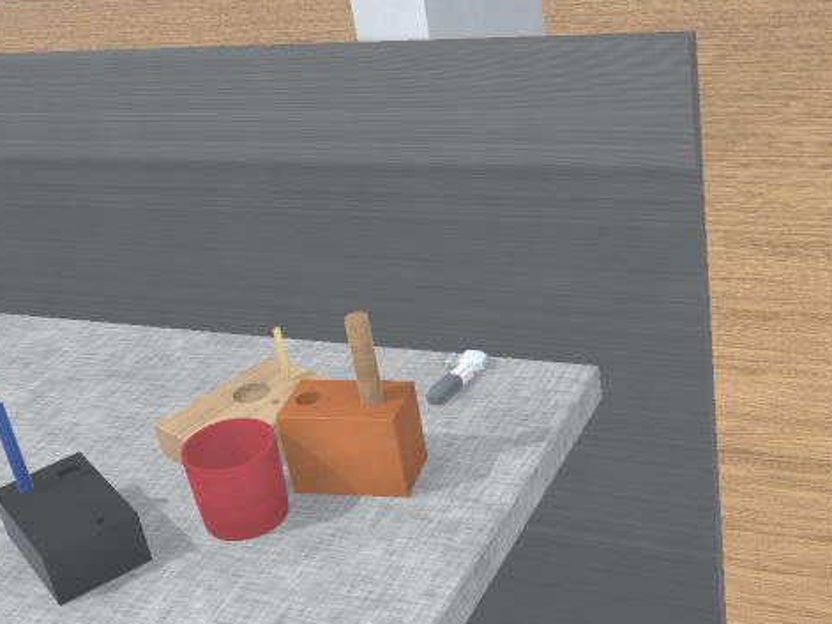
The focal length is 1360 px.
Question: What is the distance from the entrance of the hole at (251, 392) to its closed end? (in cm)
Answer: About 0.6 centimetres.

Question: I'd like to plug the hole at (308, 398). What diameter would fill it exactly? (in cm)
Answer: About 1.7 centimetres.

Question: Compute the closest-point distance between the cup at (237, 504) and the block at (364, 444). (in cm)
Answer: About 0.5 centimetres.

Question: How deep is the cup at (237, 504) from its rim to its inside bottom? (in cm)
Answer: About 5.1 centimetres.

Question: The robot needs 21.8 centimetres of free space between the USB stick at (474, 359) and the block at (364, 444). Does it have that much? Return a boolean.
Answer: False

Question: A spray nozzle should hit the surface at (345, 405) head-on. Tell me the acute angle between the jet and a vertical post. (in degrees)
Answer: About 0 deg.

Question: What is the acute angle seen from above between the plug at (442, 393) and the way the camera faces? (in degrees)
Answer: About 40 deg.

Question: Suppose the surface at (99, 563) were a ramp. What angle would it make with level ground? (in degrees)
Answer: About 90 deg.

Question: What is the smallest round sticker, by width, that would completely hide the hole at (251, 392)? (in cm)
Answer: About 2.8 centimetres.

